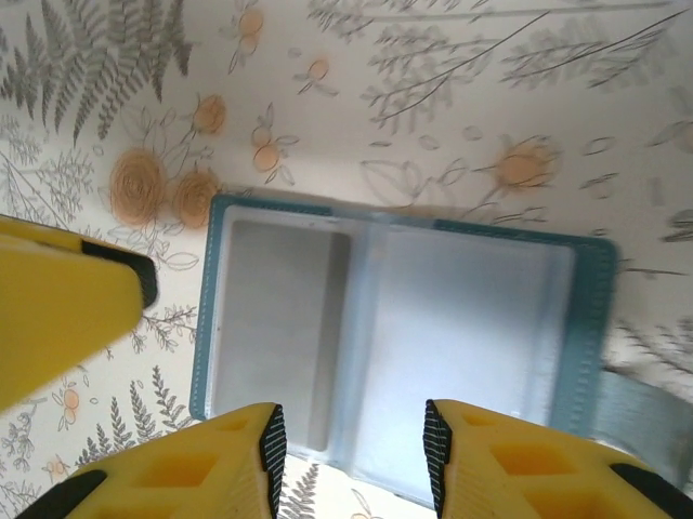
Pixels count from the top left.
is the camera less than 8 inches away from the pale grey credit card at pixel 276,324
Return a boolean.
True
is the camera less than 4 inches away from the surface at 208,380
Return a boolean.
False
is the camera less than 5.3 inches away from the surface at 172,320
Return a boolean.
False
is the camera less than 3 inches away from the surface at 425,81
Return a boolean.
False
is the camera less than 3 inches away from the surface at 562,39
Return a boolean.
False
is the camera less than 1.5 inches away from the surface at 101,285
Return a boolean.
False
